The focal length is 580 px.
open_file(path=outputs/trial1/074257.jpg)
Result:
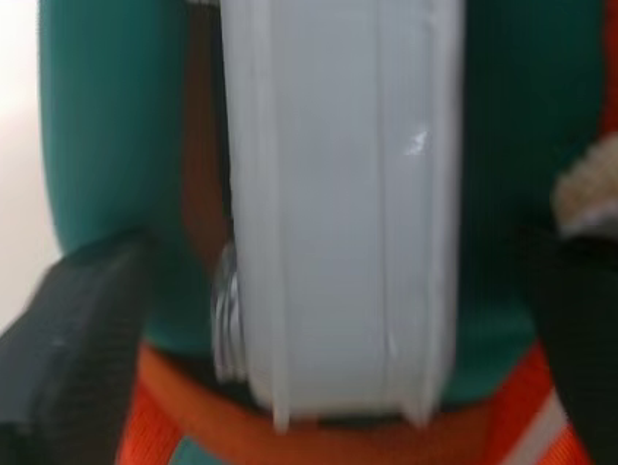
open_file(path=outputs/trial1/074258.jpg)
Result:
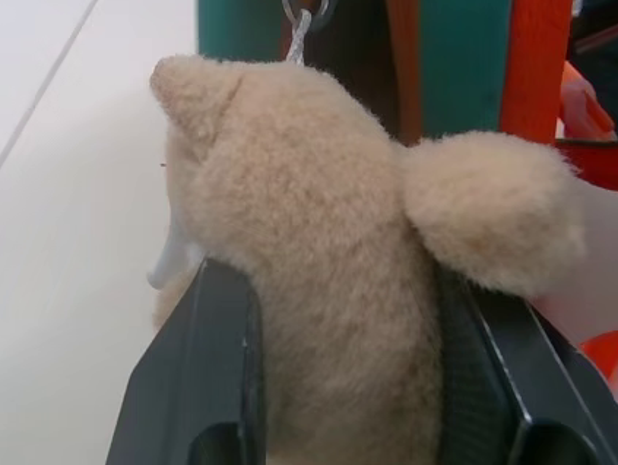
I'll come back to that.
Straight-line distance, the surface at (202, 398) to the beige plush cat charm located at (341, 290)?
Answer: 23 mm.
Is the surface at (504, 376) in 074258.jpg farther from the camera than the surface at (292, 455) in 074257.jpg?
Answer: No.
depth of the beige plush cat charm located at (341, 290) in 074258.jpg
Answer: 76 mm.
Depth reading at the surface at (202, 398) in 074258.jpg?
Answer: 63 mm.
